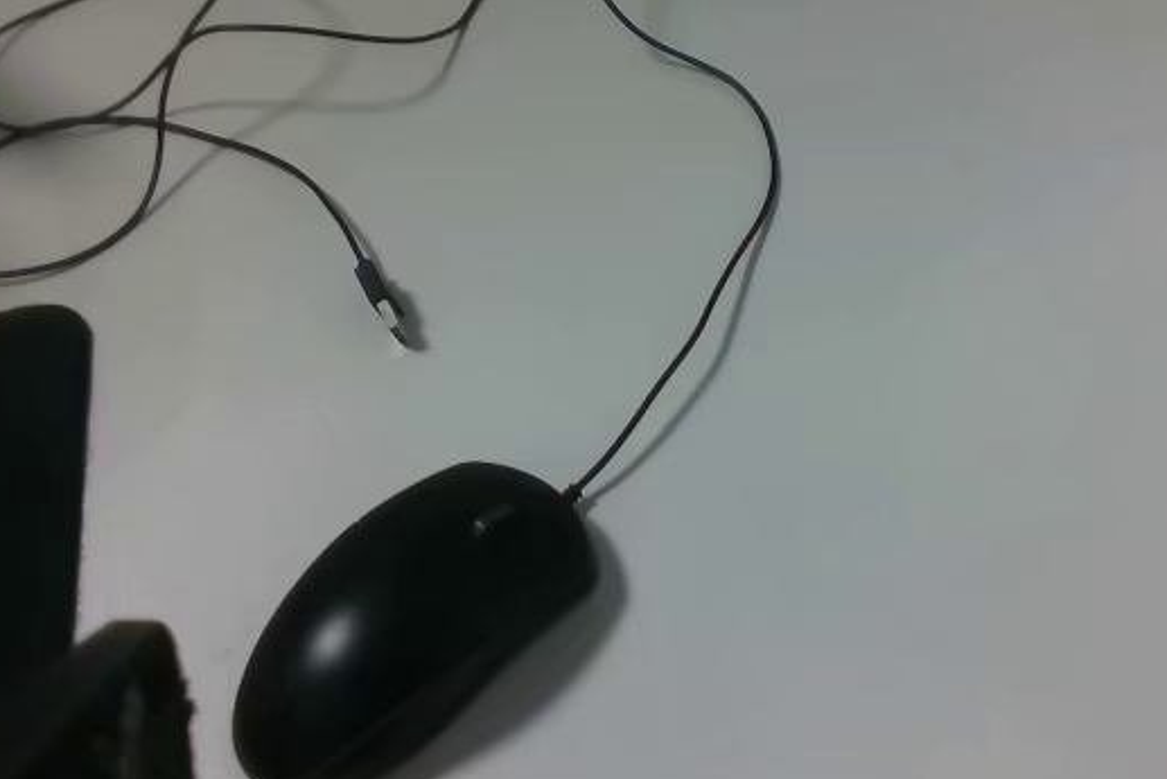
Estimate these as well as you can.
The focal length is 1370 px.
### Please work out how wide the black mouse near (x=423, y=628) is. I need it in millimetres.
The width across the black mouse near (x=423, y=628) works out to 58 millimetres.

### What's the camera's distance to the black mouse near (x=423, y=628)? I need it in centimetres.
The camera sees the black mouse near (x=423, y=628) at a depth of 36.8 centimetres.

